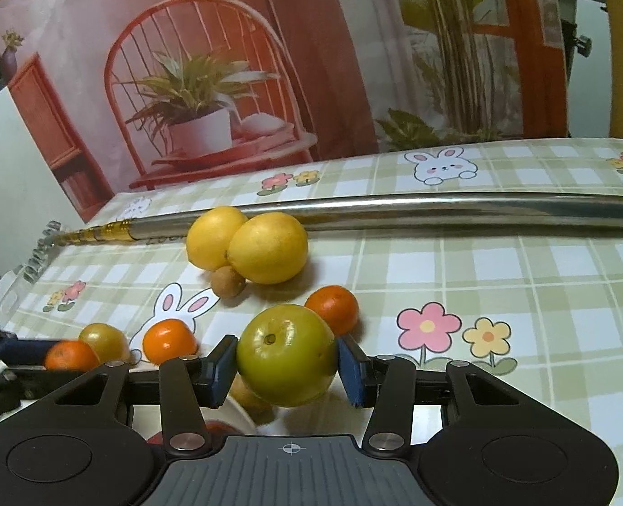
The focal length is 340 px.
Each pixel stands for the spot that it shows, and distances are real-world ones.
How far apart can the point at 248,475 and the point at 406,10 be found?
1.942 ft

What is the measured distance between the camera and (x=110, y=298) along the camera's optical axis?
323mm

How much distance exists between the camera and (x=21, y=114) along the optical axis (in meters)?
0.605

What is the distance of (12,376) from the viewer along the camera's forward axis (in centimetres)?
11.1

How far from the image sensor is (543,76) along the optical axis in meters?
0.428

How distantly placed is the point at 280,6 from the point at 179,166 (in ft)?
1.329

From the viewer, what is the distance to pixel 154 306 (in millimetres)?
293

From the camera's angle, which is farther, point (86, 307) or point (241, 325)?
point (86, 307)

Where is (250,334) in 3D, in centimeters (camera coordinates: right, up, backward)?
(-2.5, -3.3, -13.4)

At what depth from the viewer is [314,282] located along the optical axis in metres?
0.260

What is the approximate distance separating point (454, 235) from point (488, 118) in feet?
1.291

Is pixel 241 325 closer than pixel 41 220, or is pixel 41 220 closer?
pixel 241 325

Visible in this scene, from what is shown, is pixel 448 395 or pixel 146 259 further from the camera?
pixel 146 259

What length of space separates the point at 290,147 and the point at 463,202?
45.2 centimetres

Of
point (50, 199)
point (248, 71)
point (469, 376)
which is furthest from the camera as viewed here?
point (50, 199)

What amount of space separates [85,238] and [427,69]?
62.1 centimetres

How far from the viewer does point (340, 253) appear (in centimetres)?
27.9

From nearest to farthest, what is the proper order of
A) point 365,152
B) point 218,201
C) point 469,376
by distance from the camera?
point 469,376, point 218,201, point 365,152

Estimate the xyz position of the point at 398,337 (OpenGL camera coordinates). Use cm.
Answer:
(5.5, -5.2, -20.2)

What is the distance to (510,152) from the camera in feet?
1.086

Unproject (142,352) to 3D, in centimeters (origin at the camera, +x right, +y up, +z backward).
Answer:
(-14.1, -8.3, -25.0)

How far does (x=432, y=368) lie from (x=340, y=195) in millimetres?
215

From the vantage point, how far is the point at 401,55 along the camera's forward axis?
0.479 m
